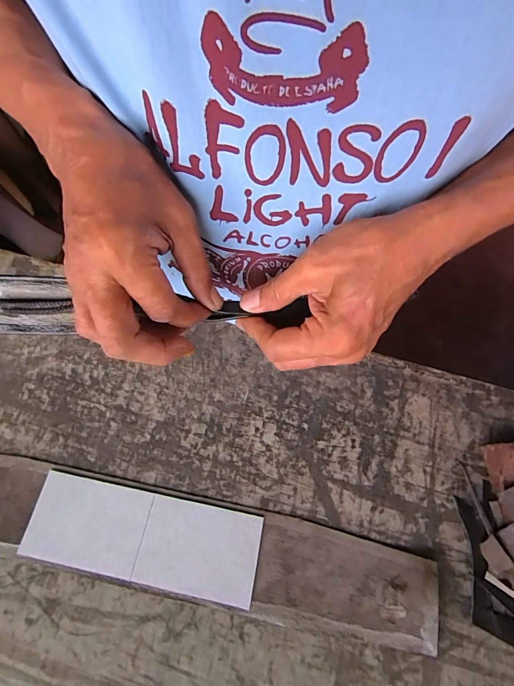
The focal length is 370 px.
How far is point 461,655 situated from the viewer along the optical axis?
0.36 meters

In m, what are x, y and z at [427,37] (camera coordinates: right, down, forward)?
(0.069, -0.124, 0.150)

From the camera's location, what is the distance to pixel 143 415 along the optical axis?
462 millimetres

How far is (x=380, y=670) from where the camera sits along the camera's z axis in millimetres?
362

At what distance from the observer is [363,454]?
0.44 metres

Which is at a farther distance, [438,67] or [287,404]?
[287,404]

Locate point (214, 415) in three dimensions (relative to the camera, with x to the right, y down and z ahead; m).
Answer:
(-0.053, 0.090, 0.461)

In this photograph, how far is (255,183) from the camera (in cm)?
21.5

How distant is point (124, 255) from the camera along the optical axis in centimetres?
18.3

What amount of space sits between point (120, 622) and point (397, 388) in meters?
0.40

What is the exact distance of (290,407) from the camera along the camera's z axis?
46.4 cm

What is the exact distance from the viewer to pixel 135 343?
0.663 feet

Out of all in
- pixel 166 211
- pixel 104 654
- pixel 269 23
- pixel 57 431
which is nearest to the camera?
pixel 269 23

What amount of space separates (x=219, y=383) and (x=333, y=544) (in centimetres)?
22.5

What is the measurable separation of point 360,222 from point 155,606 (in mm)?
415

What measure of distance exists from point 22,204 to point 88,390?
1497mm

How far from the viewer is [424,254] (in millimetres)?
203

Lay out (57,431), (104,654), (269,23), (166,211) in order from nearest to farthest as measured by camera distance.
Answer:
1. (269,23)
2. (166,211)
3. (104,654)
4. (57,431)

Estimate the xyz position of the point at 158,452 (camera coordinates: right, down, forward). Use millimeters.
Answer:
(-118, 131, 445)

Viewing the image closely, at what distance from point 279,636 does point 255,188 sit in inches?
16.39

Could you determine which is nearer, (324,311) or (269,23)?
(269,23)

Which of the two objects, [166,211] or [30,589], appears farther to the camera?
[30,589]

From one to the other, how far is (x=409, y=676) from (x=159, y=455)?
13.17 inches
